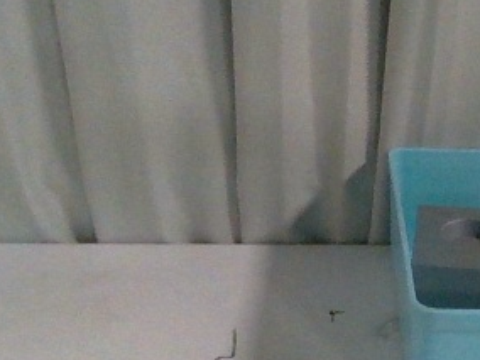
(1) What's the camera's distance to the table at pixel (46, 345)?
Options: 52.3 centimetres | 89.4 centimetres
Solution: 52.3 centimetres
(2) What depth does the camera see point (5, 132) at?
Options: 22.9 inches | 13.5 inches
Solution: 22.9 inches
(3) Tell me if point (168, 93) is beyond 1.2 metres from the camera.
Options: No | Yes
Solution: No
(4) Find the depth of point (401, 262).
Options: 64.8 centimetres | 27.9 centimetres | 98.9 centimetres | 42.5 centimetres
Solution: 42.5 centimetres
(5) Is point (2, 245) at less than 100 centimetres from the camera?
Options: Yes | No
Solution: Yes
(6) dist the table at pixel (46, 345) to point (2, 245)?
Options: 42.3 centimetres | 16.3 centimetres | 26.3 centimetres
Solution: 16.3 centimetres
